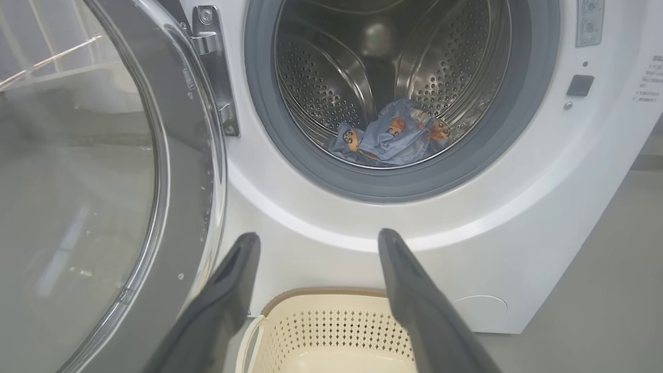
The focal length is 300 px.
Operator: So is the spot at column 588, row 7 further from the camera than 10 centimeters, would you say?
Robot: yes
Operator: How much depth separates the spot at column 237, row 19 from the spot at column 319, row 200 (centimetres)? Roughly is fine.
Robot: 12
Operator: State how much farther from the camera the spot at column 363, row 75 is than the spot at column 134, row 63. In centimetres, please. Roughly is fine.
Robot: 45
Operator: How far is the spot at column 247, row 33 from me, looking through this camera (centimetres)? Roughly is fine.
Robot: 30
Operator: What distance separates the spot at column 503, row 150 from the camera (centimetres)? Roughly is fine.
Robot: 36
